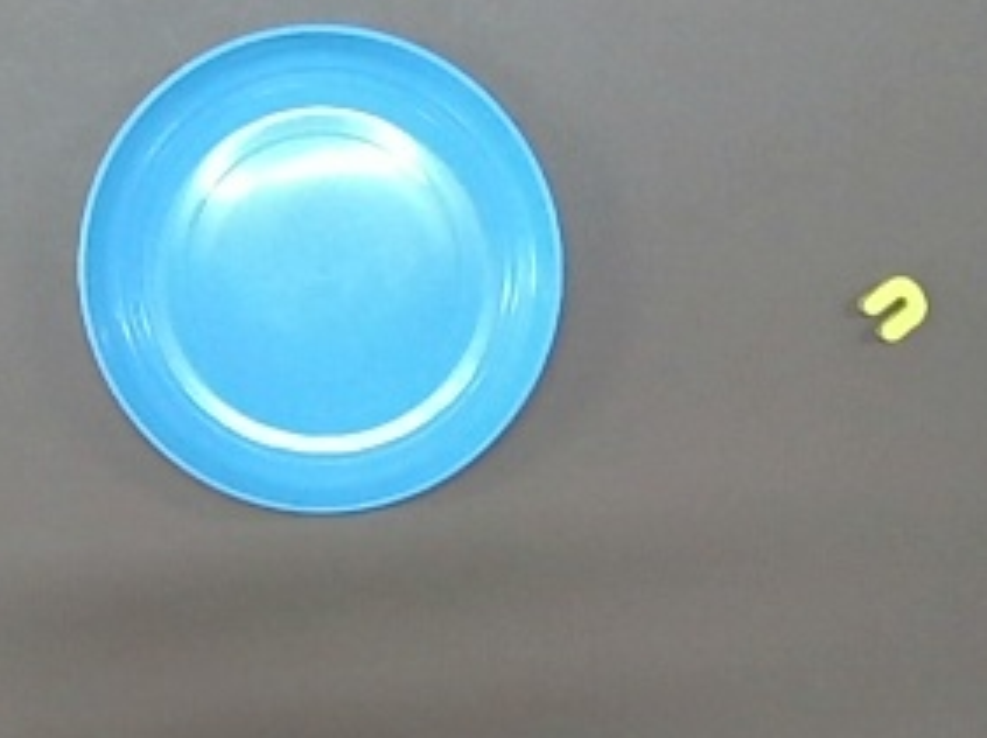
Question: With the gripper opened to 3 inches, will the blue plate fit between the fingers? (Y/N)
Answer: N

